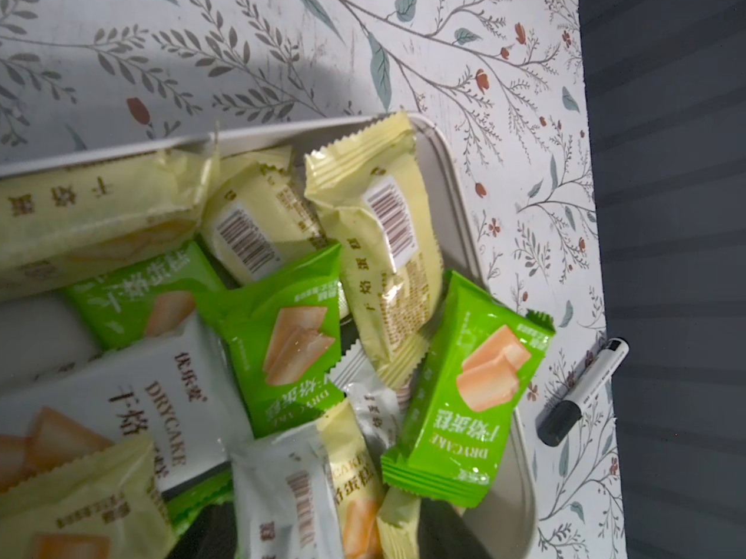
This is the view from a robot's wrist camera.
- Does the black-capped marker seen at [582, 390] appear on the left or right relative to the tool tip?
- Right.
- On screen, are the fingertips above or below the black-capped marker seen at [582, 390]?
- Below.
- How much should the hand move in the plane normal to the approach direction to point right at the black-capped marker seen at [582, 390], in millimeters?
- 204 millimetres right / 113 millimetres down.
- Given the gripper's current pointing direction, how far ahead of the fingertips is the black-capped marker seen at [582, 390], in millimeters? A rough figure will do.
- 183 millimetres.
